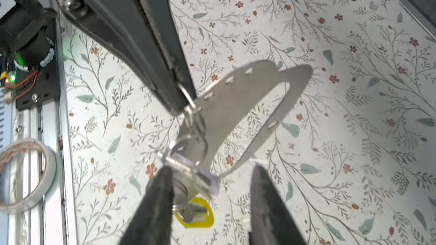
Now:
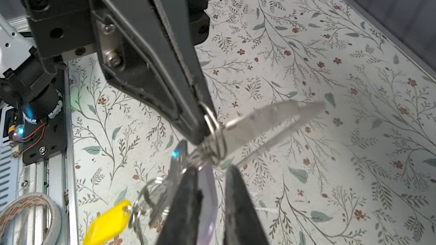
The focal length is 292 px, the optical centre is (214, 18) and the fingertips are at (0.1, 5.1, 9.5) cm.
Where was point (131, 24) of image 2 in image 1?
out of view
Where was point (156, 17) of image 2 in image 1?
out of view
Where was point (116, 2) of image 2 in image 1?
out of view
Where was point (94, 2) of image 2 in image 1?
out of view
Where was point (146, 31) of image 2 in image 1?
[113, 4]
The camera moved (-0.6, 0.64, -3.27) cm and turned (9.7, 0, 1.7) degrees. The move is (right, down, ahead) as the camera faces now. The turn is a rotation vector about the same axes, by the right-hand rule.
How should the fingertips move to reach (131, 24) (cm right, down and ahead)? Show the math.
Same point in image 1: out of view, so can't triangulate
Estimated depth ~ 12.2 cm
Right of the camera = (x - centre x) * depth / focal length = (131 - 214) * 12.2 / 292 = -3.5 cm
Down from the camera = (y - centre y) * depth / focal length = (24 - 18) * 12.2 / 292 = 0.3 cm
Offset = (right, down, depth) - fingertips = (-3.5, 0.3, 12.2) - (0.1, 5.1, 9.5) = (-3.6, -4.8, 2.7) cm
Between the fingers? no
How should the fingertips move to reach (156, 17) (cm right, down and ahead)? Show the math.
Same point in image 1: out of view, so can't triangulate
Estimated depth ~ 12.8 cm
Right of the camera = (x - centre x) * depth / focal length = (156 - 214) * 12.8 / 292 = -2.5 cm
Down from the camera = (y - centre y) * depth / focal length = (17 - 18) * 12.8 / 292 = 0.0 cm
Offset = (right, down, depth) - fingertips = (-2.5, 0.0, 12.8) - (0.1, 5.1, 9.5) = (-2.6, -5.1, 3.3) cm
Between the fingers? no
